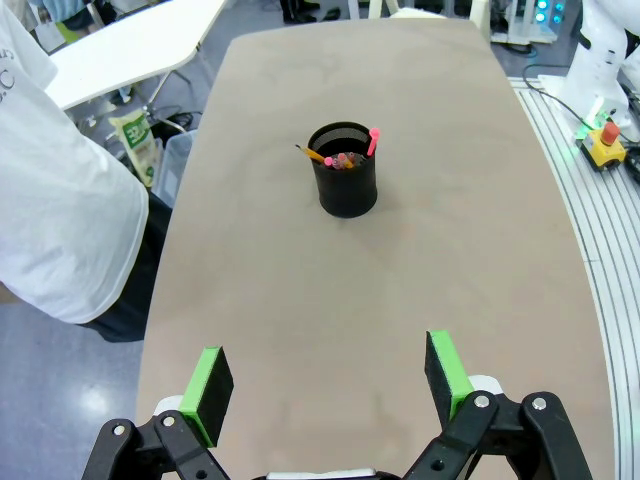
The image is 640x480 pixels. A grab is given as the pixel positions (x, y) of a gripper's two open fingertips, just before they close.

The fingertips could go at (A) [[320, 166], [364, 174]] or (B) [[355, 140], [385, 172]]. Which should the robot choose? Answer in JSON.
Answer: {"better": "B", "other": "too_narrow"}

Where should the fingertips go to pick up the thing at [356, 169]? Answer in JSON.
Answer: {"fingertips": [[307, 165], [377, 176]]}

